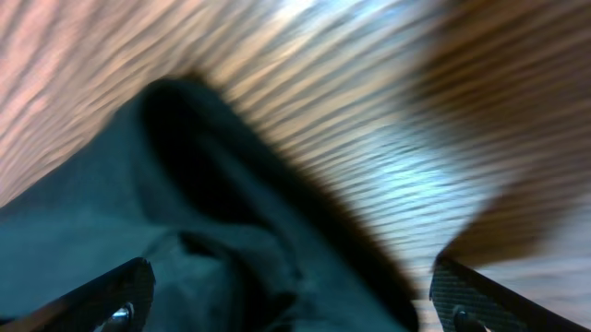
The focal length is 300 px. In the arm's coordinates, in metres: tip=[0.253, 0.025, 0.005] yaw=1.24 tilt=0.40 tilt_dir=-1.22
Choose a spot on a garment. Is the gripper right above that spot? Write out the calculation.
Garment: at (175, 194)
Spot straight below the gripper: (304, 240)
Gap right in the picture ≈ -0.051 m
Gap up in the picture ≈ 0.007 m
Picture right, in the arm's axes = (cos(yaw), sin(yaw)) = (cos(1.24), sin(1.24)) = (0.325, 0.946)
Picture up, in the arm's axes = (-sin(yaw), cos(yaw)) = (-0.946, 0.325)
Move = gap right * picture right + gap up * picture up = -0.051 * (0.325, 0.946) + 0.007 * (-0.946, 0.325) = (-0.023, -0.046) m
Target = tip + move = (0.253, 0.025) + (-0.023, -0.046) = (0.230, -0.021) m
Length of the move = sqrt((-0.023)^2 + (-0.046)^2) = 0.051 m
Lined up (within 0.02 m)? 0.051 >= 0.02, so no
